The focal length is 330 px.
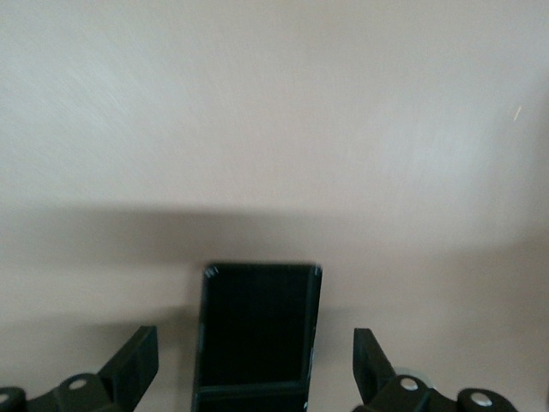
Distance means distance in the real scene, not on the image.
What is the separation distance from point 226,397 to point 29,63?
0.19 metres

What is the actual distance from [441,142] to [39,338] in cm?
26.8

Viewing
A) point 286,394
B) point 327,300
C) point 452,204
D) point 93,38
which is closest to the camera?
point 93,38

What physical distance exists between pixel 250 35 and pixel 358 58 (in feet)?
0.23

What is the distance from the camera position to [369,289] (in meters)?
0.23

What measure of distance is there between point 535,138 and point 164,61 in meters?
0.28

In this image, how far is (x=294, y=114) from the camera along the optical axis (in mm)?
193

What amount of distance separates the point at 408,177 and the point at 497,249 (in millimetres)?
112

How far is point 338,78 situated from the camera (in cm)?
20.0

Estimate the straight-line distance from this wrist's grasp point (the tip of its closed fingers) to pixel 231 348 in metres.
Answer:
0.02

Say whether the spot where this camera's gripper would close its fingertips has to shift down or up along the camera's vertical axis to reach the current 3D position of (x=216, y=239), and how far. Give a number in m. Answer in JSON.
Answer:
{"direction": "up", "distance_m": 0.045}

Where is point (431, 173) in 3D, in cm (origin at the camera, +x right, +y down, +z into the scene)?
(10.9, -2.5, 23.4)

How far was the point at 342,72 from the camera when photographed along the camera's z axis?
0.20m

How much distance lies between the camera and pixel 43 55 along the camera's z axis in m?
0.15

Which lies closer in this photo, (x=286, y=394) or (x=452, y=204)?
(x=286, y=394)

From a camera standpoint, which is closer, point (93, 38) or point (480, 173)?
point (93, 38)

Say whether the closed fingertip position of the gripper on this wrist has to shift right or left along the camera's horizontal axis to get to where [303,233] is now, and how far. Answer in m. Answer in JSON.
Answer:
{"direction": "right", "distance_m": 0.026}

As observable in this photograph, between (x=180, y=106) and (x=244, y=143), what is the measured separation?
0.04 m

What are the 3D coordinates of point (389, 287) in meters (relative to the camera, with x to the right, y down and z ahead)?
(0.079, 0.055, 0.234)

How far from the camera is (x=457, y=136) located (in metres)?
0.24

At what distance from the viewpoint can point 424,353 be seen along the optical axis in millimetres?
253

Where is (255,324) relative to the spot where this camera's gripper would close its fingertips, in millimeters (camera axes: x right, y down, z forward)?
(-2, 0, 15)

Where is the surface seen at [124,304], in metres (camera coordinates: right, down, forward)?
(-0.080, 0.050, 0.174)

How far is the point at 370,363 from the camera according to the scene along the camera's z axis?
0.394 ft

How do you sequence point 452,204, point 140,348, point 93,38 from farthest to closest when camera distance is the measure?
1. point 452,204
2. point 93,38
3. point 140,348

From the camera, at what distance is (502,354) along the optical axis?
11.25 inches

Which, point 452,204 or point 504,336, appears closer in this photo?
point 452,204
